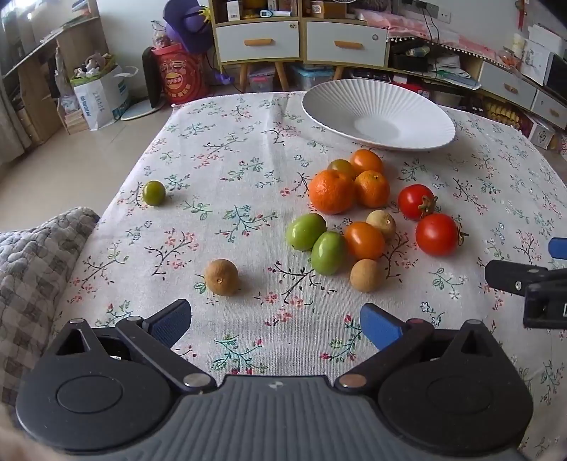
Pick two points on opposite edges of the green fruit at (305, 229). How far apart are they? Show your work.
Real size ≈ 3.4 cm
Edges: (292, 246), (317, 214)
Apparent size = √((317 - 292)² + (246 - 214)²) = 41 px
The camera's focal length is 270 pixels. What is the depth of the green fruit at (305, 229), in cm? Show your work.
Distance from the camera = focal length · real size / apparent size = 270 · 3.4 / 41 = 22.4 cm
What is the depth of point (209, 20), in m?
0.852
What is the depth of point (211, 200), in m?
0.268
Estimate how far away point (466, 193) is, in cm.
25.6
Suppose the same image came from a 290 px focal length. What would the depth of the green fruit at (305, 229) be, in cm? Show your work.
Distance from the camera = focal length · real size / apparent size = 290 · 3.4 / 41 = 24.0 cm
